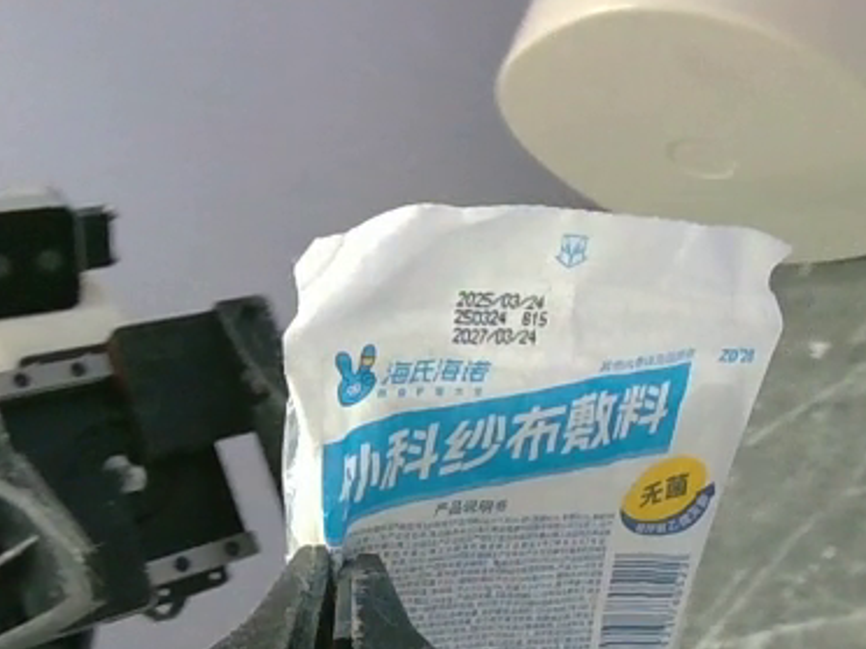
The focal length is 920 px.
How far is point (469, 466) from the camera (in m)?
0.152
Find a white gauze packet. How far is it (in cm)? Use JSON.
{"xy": [524, 382], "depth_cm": 14.7}
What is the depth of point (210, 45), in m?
0.729
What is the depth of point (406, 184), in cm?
80.2
